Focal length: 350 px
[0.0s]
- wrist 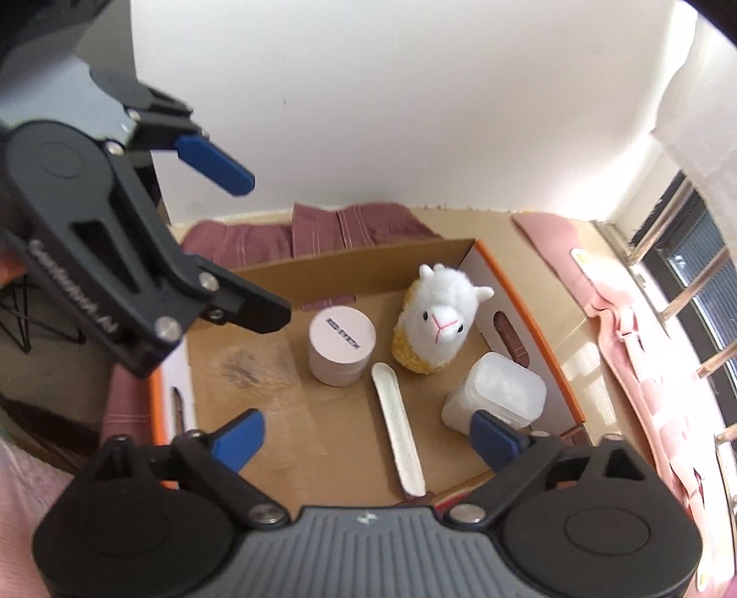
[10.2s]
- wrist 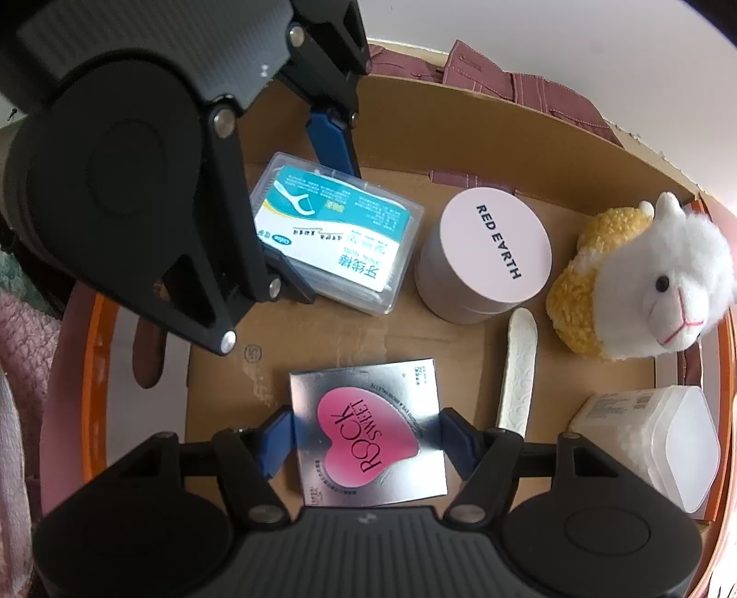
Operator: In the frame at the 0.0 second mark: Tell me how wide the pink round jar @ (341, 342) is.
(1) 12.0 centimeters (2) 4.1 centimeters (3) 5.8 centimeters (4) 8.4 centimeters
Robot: 3
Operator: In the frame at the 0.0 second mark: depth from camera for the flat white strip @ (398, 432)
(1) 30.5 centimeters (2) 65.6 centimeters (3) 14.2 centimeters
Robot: 1
